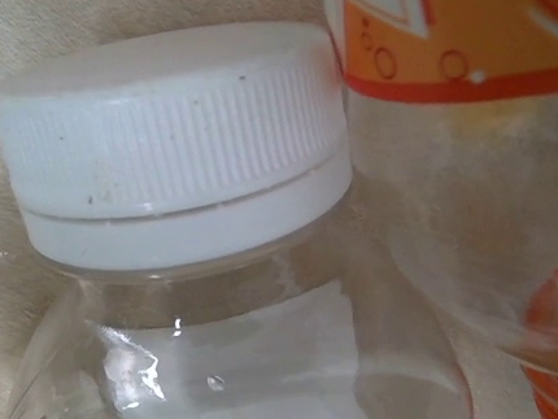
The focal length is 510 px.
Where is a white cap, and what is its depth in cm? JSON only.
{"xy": [178, 147], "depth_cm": 5.7}
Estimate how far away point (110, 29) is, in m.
0.08
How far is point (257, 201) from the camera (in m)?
0.06
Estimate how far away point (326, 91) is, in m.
0.07
